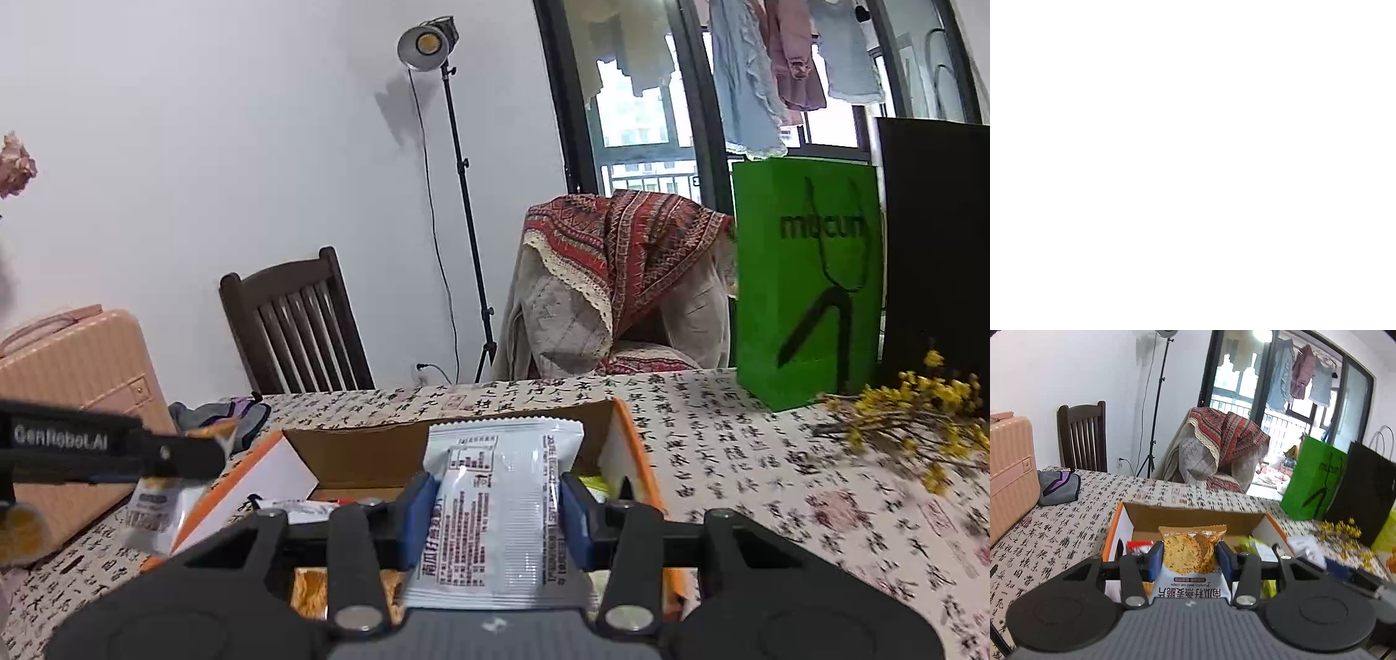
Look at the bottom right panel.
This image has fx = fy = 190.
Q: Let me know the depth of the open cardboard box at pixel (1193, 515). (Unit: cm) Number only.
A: 39.4
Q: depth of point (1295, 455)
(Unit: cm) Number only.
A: 330.9
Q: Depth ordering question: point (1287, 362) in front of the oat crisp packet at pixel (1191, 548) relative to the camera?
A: no
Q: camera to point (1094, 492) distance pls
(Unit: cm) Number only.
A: 49.4
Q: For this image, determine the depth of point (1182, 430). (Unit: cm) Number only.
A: 111.6
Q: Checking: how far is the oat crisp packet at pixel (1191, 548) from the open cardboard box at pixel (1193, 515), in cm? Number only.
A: 25.4
